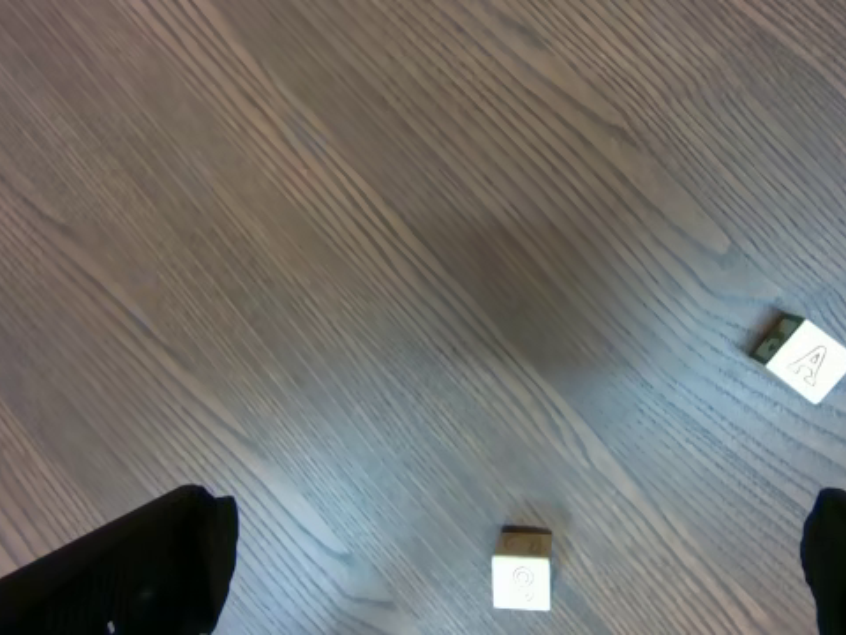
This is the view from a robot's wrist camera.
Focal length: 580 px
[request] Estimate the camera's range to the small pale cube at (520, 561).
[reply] Roughly 30 centimetres
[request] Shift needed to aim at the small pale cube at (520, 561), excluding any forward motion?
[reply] 1 centimetre right and 18 centimetres down
